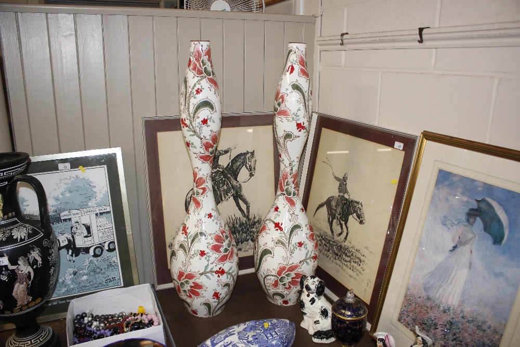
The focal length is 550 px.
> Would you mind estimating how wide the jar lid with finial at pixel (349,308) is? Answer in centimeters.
9.1 cm
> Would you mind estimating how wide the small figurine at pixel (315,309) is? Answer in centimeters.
8.3 cm
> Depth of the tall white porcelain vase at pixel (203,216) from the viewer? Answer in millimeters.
1580 mm
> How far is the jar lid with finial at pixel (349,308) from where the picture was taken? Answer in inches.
55.3 in
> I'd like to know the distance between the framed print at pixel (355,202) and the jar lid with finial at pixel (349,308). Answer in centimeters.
36.0 cm
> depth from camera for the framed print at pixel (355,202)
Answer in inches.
65.1 in
